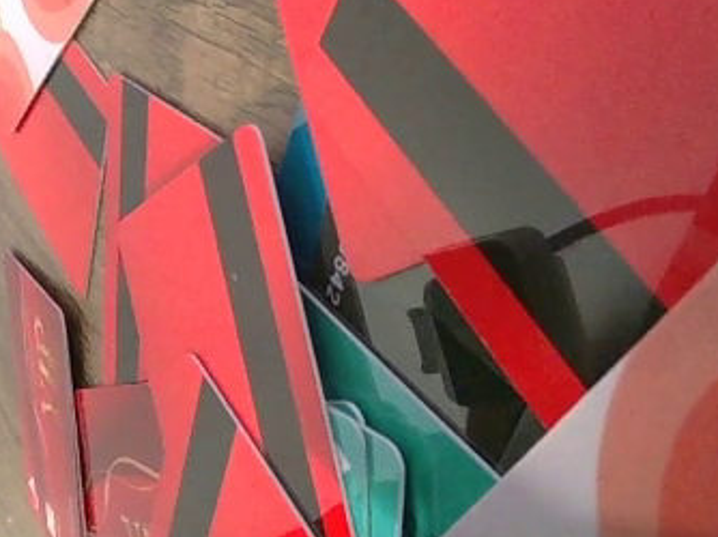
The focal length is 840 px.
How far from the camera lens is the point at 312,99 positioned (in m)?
0.10

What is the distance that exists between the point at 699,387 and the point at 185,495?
9.7 cm

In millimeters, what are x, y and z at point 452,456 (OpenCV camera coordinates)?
(9, 20, 88)

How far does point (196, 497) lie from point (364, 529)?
46 mm

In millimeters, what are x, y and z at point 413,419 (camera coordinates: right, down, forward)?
(6, 16, 92)

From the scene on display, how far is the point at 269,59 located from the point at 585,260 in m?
0.06

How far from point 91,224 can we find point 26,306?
57mm

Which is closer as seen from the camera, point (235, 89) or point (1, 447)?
point (235, 89)

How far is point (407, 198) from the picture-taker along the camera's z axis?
8.8 centimetres

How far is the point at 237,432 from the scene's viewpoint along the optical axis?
0.390ft

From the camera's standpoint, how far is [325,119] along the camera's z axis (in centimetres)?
9.7

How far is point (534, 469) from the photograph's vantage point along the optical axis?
0.254 ft

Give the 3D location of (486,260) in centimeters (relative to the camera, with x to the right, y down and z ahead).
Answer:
(1.2, -0.1, 8.0)

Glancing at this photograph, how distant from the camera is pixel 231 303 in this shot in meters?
0.12

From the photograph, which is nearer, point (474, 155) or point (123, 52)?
point (474, 155)

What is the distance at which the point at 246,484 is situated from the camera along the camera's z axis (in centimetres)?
11.9

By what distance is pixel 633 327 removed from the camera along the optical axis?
0.227 ft

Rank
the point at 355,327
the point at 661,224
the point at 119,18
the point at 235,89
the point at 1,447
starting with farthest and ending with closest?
the point at 1,447 → the point at 119,18 → the point at 235,89 → the point at 355,327 → the point at 661,224

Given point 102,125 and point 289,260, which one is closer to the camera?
point 289,260

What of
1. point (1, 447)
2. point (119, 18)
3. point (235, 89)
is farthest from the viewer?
point (1, 447)

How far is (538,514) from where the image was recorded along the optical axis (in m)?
0.08

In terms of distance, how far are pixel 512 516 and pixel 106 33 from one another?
115mm
